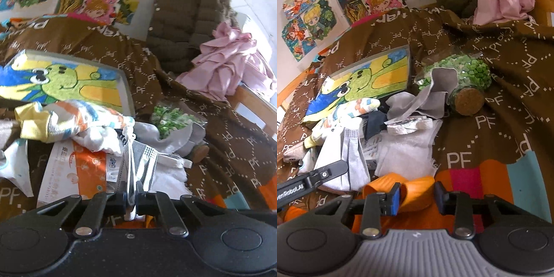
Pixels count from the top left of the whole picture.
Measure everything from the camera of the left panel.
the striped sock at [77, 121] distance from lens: 18.2 centimeters
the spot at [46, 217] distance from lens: 6.0 centimeters
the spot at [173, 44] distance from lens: 69.1 centimeters
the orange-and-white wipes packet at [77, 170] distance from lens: 17.4 centimeters
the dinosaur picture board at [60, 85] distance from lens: 36.6 centimeters
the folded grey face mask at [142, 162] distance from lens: 16.7 centimeters
